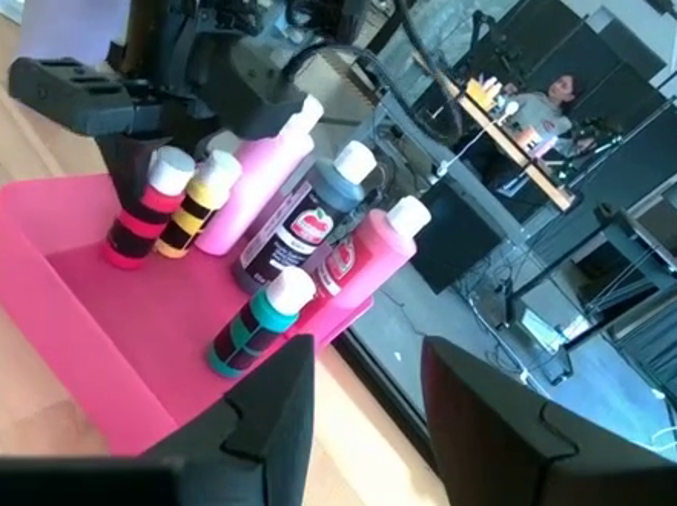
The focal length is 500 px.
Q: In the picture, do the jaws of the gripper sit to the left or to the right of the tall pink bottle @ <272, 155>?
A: right
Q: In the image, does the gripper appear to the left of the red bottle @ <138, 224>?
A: nope
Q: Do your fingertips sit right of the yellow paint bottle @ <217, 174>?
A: yep
